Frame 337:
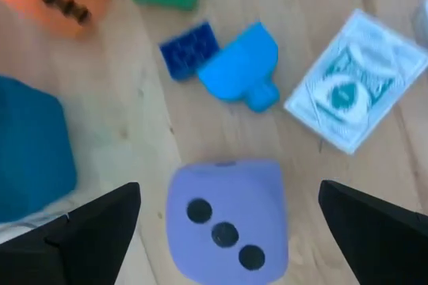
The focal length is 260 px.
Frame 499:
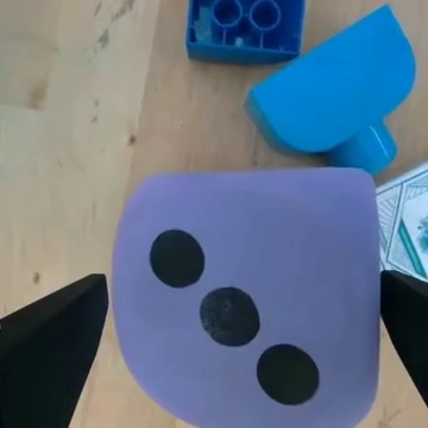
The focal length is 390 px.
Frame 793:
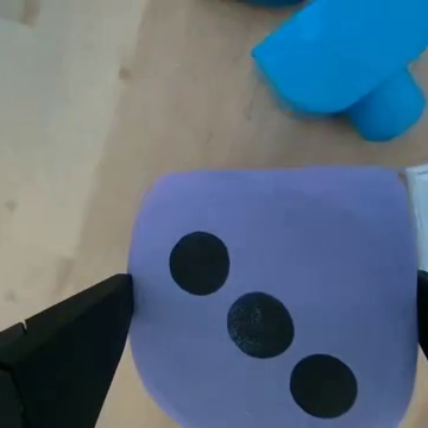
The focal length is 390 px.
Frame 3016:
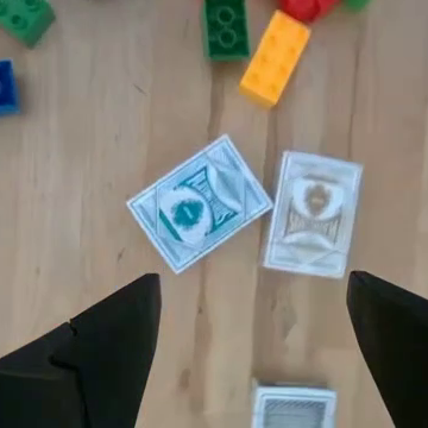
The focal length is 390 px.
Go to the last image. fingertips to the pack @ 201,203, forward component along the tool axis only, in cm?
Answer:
17
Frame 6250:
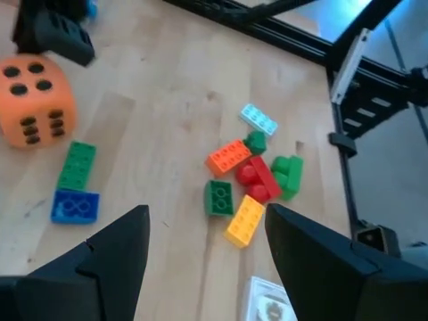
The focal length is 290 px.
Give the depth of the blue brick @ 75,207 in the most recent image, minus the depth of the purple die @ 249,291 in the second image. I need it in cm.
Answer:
22
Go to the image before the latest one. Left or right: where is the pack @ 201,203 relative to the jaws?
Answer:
left
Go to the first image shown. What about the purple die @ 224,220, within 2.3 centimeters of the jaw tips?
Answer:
No
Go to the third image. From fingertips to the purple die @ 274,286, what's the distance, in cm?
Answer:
1
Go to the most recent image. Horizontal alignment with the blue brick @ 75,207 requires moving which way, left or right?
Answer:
left
